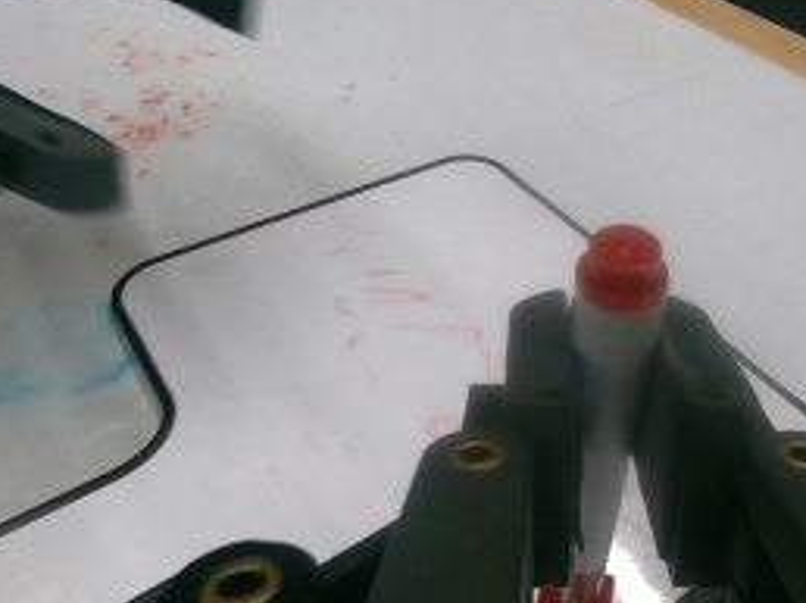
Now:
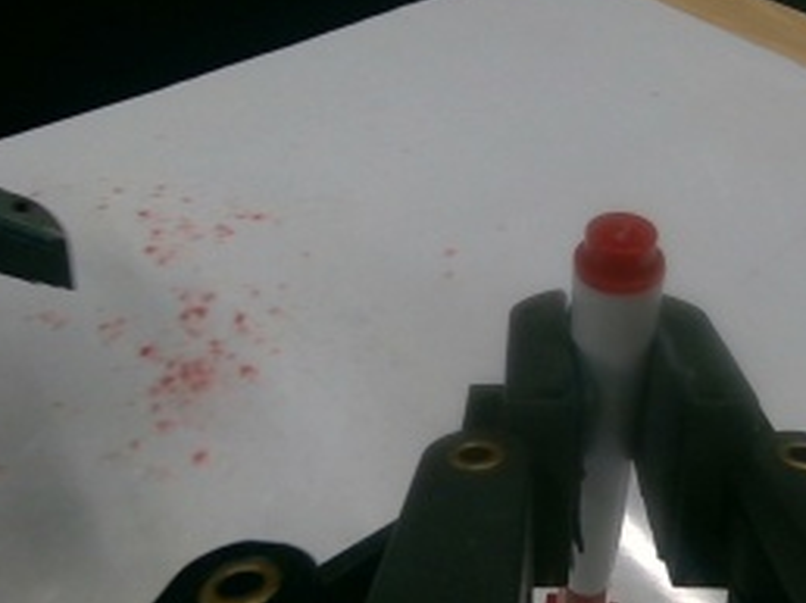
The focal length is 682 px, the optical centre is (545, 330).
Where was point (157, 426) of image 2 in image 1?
hidden
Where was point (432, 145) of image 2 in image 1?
[356, 26]
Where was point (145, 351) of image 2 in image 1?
[113, 117]
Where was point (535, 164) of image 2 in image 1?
[432, 44]
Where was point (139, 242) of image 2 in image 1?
[118, 59]
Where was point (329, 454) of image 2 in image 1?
[235, 180]
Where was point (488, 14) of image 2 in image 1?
out of view
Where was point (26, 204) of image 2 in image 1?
moved
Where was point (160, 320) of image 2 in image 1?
[127, 102]
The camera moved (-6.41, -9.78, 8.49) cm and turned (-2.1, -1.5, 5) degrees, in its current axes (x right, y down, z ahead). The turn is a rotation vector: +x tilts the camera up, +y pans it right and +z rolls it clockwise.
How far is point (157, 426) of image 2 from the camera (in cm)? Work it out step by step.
Match in image 1: hidden, so can't triangulate
Estimated depth ≈ 20.4 cm
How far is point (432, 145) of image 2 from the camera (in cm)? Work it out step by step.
Match in image 1: (356, 26)
Lens distortion: small
Corrected for the turn = (356, 26) rotated by (2.1, 1.5, -5) degrees = (345, 15)
Shift in y = 15 − 145 = -130 px
Pixels from centre = 15 − 330 = -315 px
Depth = (focal length × move down − pixels from centre × move ahead) ÷ shift = (682 × (-9.78) − (-315) × 8.49) ÷ (-130) = (-6669.96 − (-2674.35)) ÷ (-130) = -3995.61 ÷ (-130) = 30.7 cm
